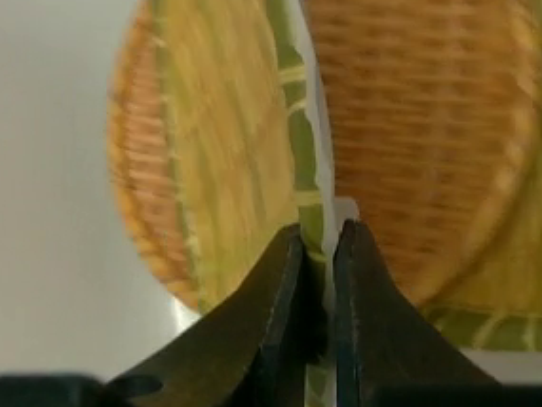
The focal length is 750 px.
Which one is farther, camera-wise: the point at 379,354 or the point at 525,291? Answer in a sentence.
The point at 525,291 is more distant.
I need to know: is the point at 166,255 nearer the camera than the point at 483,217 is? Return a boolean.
false
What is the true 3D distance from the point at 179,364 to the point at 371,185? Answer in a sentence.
They're about 177 mm apart.
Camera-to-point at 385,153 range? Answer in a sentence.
It's roughly 253 mm from the lens.
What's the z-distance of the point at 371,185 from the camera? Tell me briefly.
Looks like 254 mm.
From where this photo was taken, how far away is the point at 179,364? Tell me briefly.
Looks like 84 mm.
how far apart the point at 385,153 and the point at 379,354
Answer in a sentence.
It comes to 175 mm.
